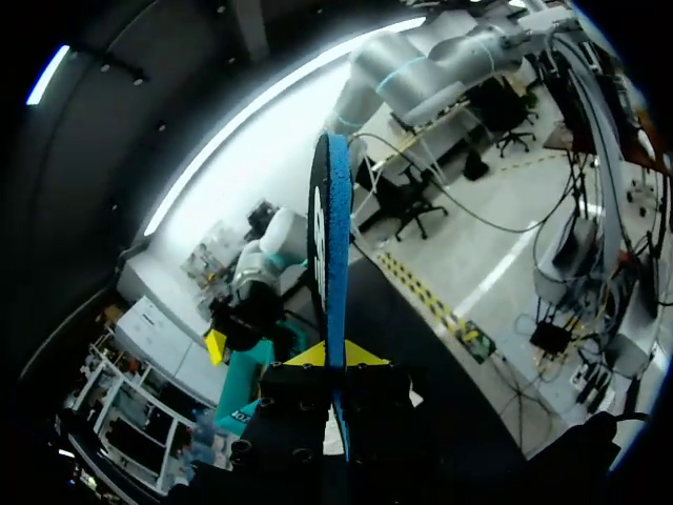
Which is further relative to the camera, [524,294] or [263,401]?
[524,294]

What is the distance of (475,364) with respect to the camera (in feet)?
3.035

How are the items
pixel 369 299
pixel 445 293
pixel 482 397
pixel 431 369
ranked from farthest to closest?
pixel 445 293
pixel 369 299
pixel 431 369
pixel 482 397

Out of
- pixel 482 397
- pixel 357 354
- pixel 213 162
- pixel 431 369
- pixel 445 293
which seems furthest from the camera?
pixel 213 162

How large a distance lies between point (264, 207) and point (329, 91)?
203.9cm

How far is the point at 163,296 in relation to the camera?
273.4 cm

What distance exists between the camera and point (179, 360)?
92.29 inches

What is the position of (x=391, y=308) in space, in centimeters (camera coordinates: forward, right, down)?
(63.0, 16.0, 14.8)

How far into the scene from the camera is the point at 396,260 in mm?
2247

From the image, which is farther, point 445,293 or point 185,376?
point 185,376

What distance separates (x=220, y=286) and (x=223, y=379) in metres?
1.506

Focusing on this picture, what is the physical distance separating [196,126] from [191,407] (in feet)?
12.875

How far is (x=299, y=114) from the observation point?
8.956 feet

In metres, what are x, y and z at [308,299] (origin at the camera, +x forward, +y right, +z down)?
(3.103, -0.410, 0.581)

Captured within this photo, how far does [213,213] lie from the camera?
117.65 inches

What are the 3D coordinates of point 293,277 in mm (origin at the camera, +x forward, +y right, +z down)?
(3500, -697, 301)

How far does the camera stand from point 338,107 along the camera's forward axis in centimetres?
44.1

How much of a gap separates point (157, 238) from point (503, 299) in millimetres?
4647

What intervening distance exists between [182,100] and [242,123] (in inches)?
41.77

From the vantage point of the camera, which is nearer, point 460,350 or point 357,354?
point 357,354

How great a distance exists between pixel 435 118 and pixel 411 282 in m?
2.517

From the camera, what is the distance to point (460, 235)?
180.5cm

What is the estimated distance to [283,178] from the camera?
2.977 m
